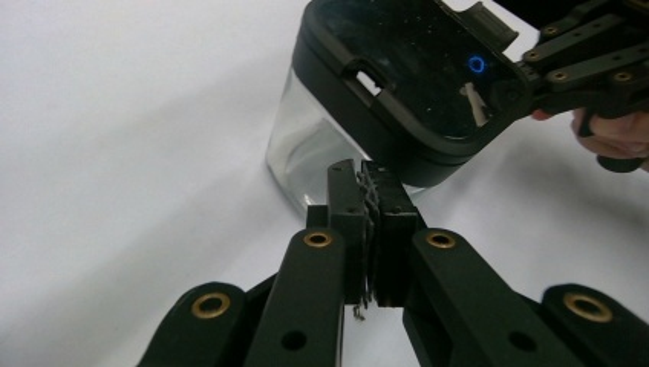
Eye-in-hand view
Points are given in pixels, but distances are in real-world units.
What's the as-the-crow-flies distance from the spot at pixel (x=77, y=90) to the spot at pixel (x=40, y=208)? 6.5 centimetres
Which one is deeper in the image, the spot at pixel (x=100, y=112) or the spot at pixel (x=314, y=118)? the spot at pixel (x=100, y=112)
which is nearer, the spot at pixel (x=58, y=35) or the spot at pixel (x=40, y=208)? the spot at pixel (x=40, y=208)
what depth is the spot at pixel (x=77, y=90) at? 16.4 centimetres
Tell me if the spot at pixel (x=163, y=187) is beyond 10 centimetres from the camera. yes
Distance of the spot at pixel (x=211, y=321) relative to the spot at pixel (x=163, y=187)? 11.5 centimetres
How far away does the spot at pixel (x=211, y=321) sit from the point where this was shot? 5.3 centimetres
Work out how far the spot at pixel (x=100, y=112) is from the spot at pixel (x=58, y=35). 5.8 centimetres
